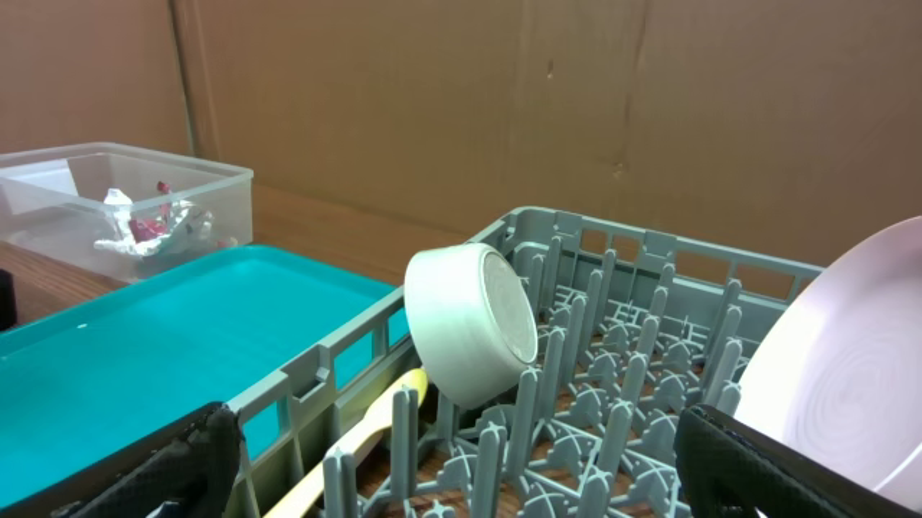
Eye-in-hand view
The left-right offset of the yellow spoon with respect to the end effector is 2 inches to the left.
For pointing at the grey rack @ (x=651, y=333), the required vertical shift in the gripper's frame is down.
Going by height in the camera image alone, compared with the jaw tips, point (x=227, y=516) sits lower.
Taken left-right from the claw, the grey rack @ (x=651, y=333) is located 6 inches to the right.
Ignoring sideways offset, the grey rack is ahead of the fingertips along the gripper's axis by 10 inches.
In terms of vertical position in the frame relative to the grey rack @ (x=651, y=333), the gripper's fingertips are further down.
